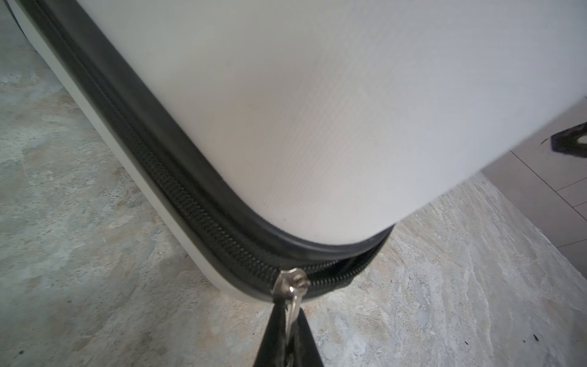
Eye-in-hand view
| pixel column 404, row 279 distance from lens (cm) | 23.7 |
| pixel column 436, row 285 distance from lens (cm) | 24.9 |
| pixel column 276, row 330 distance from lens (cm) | 7.3 |
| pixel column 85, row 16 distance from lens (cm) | 8.2 |
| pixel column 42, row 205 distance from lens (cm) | 15.5 |
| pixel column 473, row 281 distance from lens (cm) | 27.4 |
